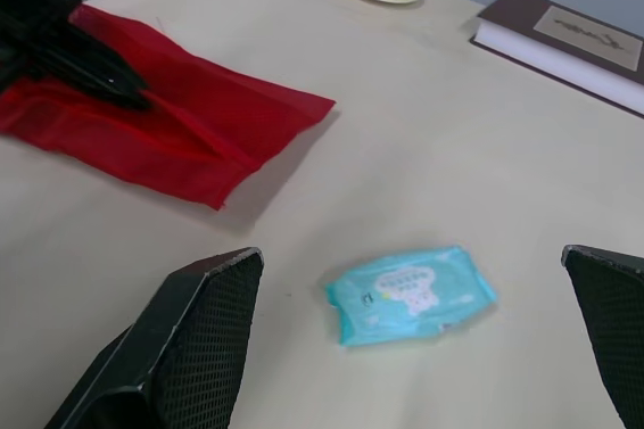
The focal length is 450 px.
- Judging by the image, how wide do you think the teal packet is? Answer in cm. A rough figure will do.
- Approx. 5 centimetres.
